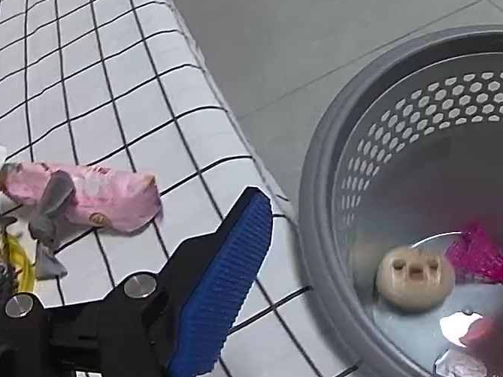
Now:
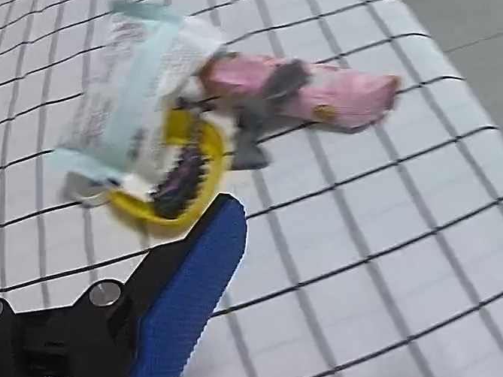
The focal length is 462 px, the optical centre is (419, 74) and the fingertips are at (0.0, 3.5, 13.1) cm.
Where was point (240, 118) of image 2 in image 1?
[32, 231]
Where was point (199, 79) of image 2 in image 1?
[1, 191]
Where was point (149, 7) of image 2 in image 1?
out of view
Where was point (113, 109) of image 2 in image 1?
out of view
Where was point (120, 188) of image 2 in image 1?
out of view
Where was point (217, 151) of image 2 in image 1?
[26, 262]
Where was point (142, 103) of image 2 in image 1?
out of view
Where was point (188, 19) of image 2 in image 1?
out of view
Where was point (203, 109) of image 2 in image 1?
[6, 222]
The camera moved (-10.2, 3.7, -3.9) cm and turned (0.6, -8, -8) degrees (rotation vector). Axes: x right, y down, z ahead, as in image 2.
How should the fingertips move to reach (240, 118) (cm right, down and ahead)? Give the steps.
In image 1: (32, 231)
Lens distortion: too large to triangulate
Depth ≈ 25.0 cm
Right of the camera ≈ -10.2 cm
Down from the camera ≈ 2.5 cm
From the fingertips = (right, down, depth) − fingertips = (-10.2, 2.5, 25.0) − (0.0, 3.5, 13.1) = (-10.2, -1.0, 11.9) cm
Between the fingers? no
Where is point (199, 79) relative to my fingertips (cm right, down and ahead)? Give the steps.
In image 1: (1, 191)
Lens distortion: too large to triangulate
Depth ≈ 26.6 cm
Right of the camera ≈ -13.8 cm
Down from the camera ≈ 0.3 cm
From the fingertips = (right, down, depth) − fingertips = (-13.8, 0.3, 26.6) − (0.0, 3.5, 13.1) = (-13.8, -3.2, 13.5) cm
Between the fingers? no
